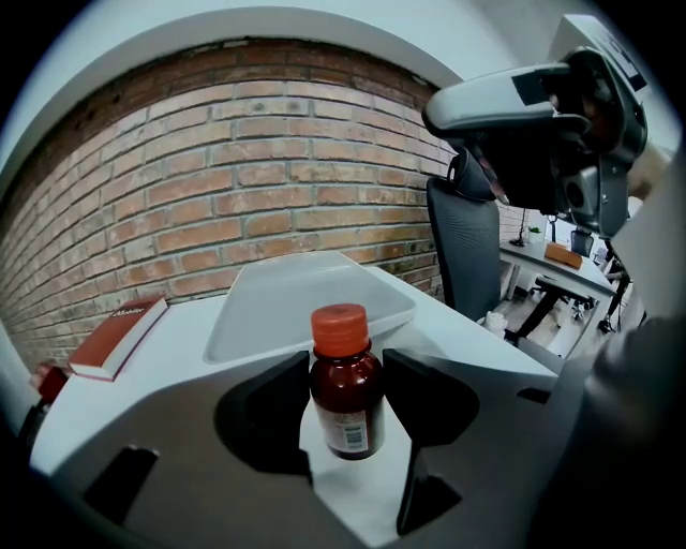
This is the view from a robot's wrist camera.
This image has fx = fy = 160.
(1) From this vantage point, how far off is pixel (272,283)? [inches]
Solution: 8.5 inches
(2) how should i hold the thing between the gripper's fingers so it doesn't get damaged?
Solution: grip it gently but firmly around its sides and keep it upright.
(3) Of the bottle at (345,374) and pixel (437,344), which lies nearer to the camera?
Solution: the bottle at (345,374)
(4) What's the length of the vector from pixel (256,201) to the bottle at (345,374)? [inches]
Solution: 15.2 inches
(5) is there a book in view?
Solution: yes, there's a red book on the left.
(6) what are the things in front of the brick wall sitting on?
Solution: a white table
